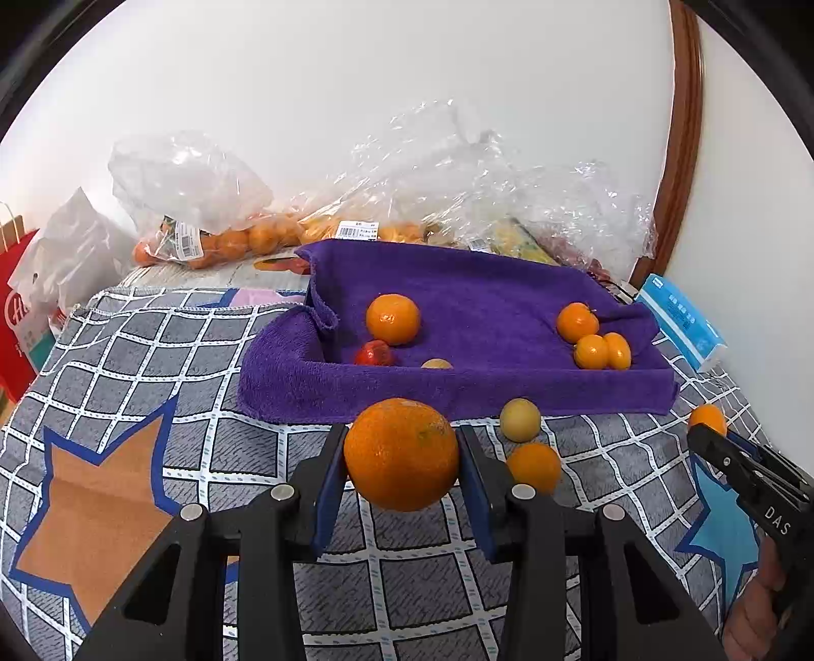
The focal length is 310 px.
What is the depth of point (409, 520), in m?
0.135
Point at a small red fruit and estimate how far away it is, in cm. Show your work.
Pixel: (374, 354)
Edges: (355, 353), (391, 353)
Size in pixels = 391 − 355 = 36 px
Actual size ≈ 2.3 cm
Distance = focal length × actual size ÷ size in pixels = 310 × 2.3 ÷ 36 = 19.8 cm
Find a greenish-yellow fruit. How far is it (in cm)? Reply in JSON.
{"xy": [519, 420], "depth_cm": 17.2}
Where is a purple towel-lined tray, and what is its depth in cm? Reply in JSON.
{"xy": [509, 392], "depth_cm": 18.4}
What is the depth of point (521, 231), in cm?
38.5
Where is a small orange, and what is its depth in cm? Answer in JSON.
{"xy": [533, 467], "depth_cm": 14.3}
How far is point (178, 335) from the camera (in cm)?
21.1
